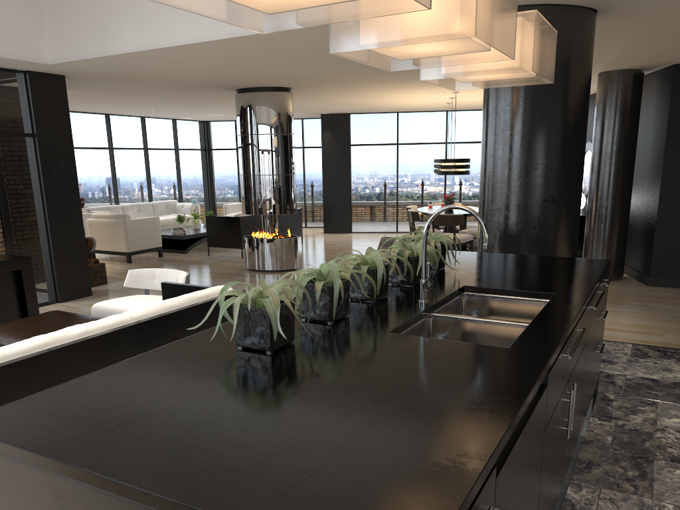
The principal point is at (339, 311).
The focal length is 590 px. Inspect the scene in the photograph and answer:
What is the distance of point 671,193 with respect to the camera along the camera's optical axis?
7385 millimetres

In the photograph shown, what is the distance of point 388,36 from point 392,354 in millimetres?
1103

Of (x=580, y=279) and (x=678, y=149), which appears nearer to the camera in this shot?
(x=580, y=279)

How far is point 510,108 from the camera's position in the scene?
175 inches

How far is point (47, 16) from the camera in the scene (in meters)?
6.19

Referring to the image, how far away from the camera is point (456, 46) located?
2.20m

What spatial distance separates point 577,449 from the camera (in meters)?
3.02

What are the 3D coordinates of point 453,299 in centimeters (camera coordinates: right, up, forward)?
(52, 5, 271)

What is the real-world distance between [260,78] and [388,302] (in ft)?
19.8

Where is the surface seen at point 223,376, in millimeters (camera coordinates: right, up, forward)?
(-334, -187, 1682)

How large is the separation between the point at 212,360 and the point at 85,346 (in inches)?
66.3

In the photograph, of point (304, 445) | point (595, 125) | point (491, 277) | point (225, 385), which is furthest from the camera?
point (595, 125)

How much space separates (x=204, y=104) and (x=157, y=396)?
34.0 feet

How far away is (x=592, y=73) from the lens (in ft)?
25.4

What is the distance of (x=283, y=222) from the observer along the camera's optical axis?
11574mm

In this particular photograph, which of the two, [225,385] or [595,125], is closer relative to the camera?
[225,385]

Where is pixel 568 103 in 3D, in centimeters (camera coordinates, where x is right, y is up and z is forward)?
(174, 158, 445)

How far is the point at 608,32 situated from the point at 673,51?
1.56 m

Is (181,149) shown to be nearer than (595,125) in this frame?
No

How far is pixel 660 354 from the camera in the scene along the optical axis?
4.39 m

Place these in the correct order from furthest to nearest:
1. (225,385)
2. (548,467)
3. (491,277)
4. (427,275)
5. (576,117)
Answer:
1. (576,117)
2. (491,277)
3. (427,275)
4. (548,467)
5. (225,385)

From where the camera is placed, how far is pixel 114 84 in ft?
26.2

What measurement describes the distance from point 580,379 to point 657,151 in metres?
6.23
